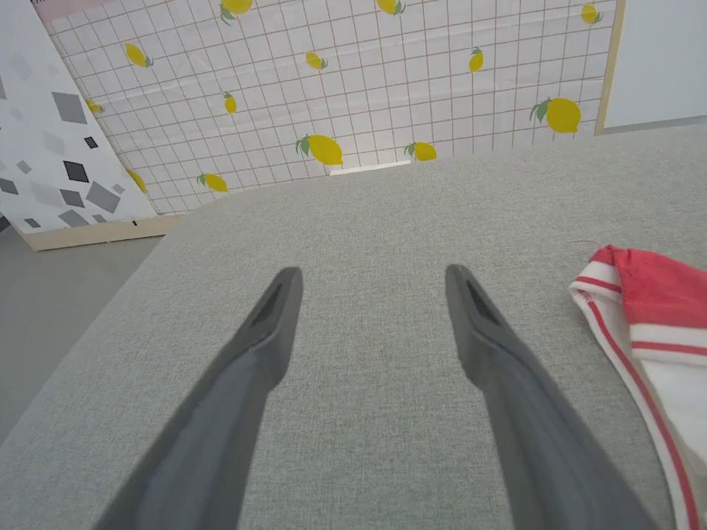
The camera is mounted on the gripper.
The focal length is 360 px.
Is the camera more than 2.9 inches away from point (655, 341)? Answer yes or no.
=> Yes.
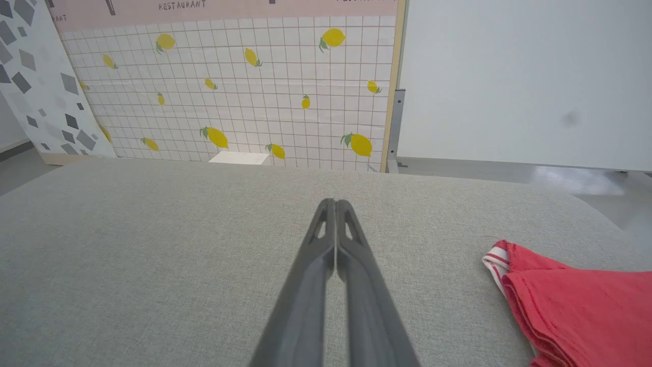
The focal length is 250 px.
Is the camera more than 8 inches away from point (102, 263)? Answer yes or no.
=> Yes.
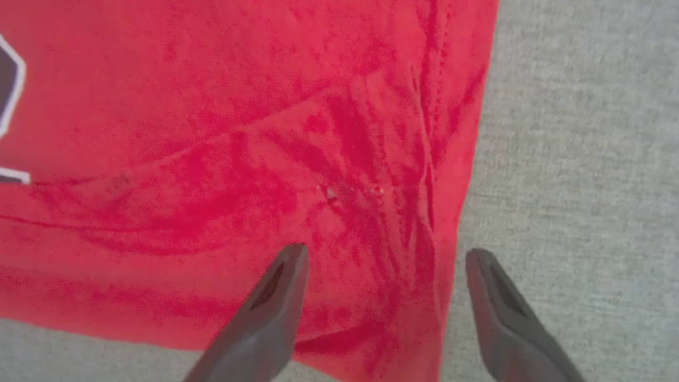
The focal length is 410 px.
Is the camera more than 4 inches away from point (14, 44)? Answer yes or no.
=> Yes.
